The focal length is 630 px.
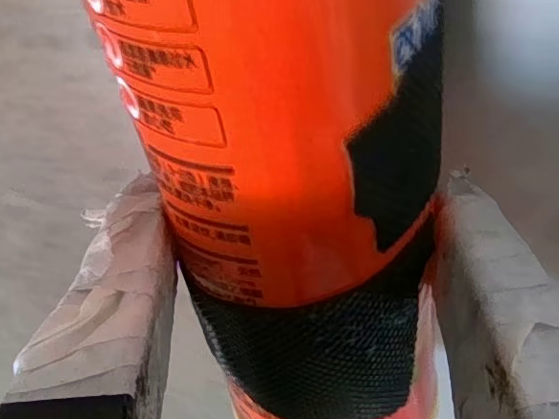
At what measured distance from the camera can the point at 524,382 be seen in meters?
0.087

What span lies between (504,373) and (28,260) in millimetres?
110

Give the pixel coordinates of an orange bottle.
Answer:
(278,109)

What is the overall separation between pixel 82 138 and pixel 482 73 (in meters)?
0.092

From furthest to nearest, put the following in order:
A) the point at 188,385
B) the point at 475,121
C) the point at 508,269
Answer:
the point at 188,385, the point at 475,121, the point at 508,269

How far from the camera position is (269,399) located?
12.7 centimetres

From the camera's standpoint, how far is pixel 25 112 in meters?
0.138

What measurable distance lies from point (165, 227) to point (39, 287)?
54 millimetres

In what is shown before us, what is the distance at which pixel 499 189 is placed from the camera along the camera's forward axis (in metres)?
0.144

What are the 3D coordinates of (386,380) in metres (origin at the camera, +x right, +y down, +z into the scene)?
(0.022, 0.035, 0.127)

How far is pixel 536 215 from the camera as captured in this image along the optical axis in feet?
0.473

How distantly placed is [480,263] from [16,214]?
10.2cm

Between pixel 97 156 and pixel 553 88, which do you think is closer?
pixel 553 88

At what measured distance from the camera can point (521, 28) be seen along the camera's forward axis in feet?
0.381

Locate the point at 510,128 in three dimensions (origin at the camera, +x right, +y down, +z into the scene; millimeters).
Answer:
(48, -17, 132)

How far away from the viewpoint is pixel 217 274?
112 millimetres

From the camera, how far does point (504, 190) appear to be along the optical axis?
0.144 metres

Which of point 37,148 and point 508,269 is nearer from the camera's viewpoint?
point 508,269
